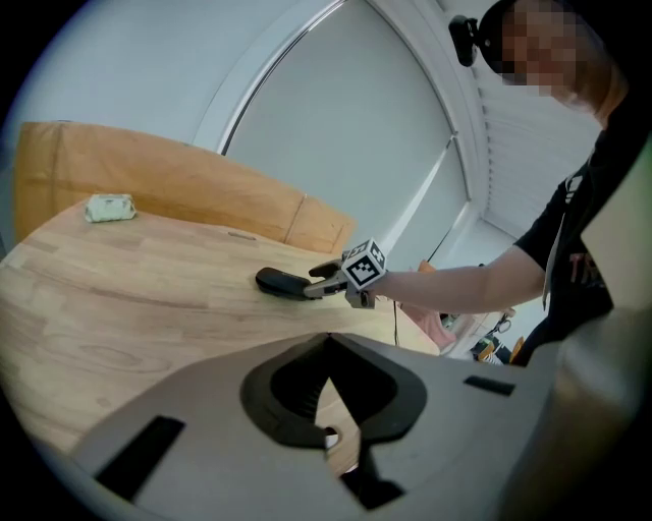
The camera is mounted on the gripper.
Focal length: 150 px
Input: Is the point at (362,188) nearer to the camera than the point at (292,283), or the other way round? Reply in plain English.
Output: The point at (292,283) is the nearer one.
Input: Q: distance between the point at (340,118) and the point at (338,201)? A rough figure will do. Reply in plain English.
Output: Approximately 58 centimeters.
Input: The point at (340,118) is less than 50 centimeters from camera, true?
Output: no
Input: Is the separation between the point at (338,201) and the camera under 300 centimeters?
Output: yes
